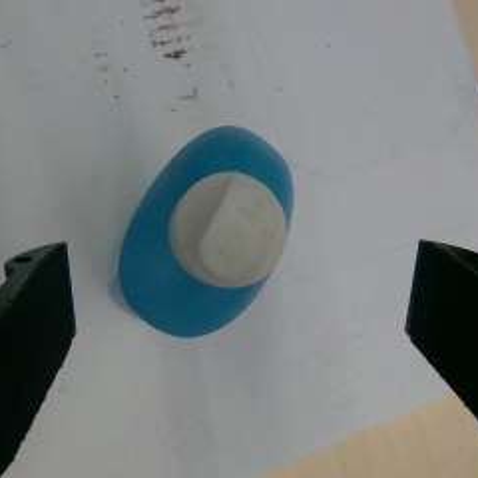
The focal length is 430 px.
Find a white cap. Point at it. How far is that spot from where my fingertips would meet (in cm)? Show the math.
Where the fingertips would meet: pixel (228, 263), depth ≈ 11.2 cm
White cap: pixel (228, 232), depth ≈ 10.9 cm
Forward = object depth − fingertip depth = 10.9 − 11.2 = -0.3 cm
Right of the fingertips ≈ 0.0 cm
Down from the fingertips ≈ -0.8 cm
Distance = √(forward² + right² + down²) = √((-0.3)² + 0.0² + (-0.8)²) = 0.9 cm
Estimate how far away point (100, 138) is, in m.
0.303
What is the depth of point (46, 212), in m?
0.290
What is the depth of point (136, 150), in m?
0.308
